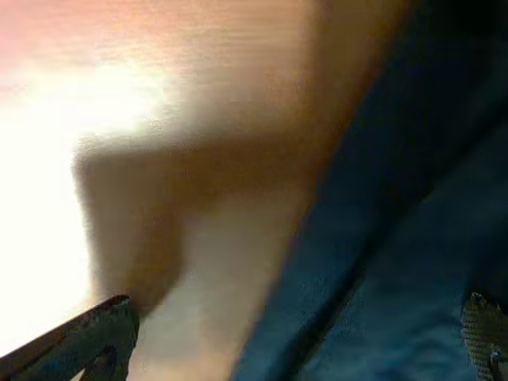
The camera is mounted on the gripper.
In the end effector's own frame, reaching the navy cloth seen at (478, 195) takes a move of 5 centimeters to the right, 3 centimeters up and 1 centimeter forward.
